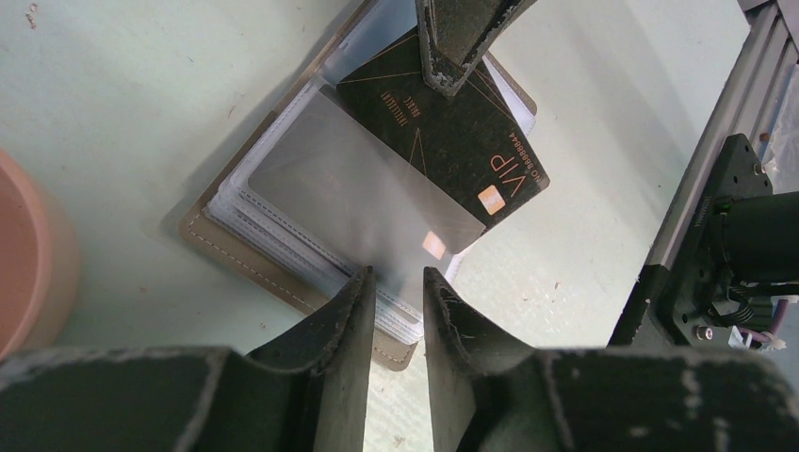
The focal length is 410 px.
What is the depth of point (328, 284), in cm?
14.5
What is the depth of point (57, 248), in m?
0.093
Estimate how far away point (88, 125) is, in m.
0.130
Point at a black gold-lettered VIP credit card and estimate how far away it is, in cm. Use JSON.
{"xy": [456, 136], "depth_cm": 16.5}
